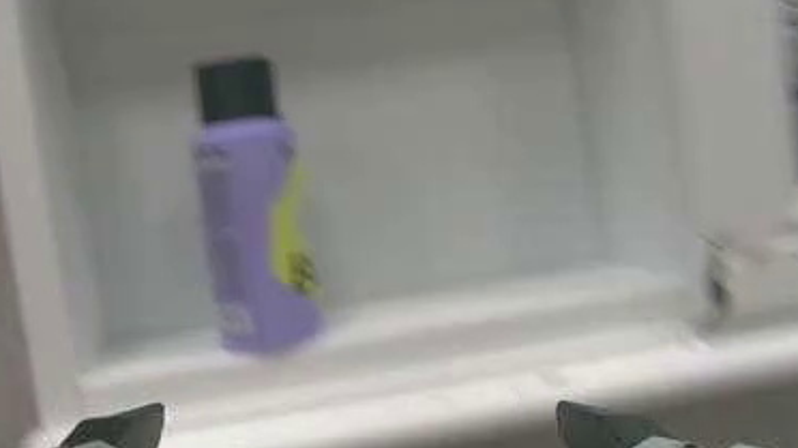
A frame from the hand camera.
**Question:** Give the true size of the purple bottle at (252, 172) along its longest axis. In cm, please. Number only.
**Answer:** 12.7

**Question:** Estimate how far from the lens the purple bottle at (252, 172) is. In cm, please. Number only.
**Answer:** 36.1

**Question:** The purple bottle at (252, 172) width (cm)? Number only.
**Answer:** 4.4

